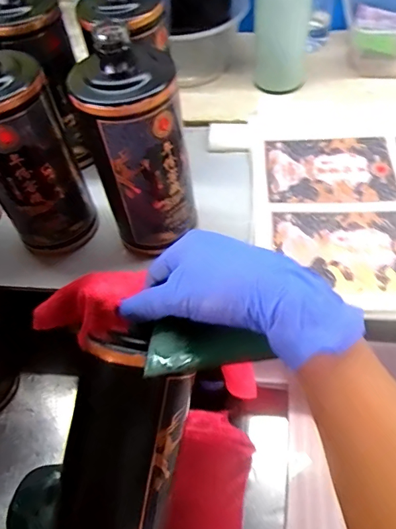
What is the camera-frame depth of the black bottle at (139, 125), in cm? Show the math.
Opposite edges: (112, 22), (146, 254)
Actual span across the view ≈ 19.8 cm
Apparent span = √((146 − 112)² + (254 − 22)²) = 234 px
Focal length ≈ 450 px
Distance = focal length × actual span / apparent span = 450 × 19.8 / 234 = 38.1 cm
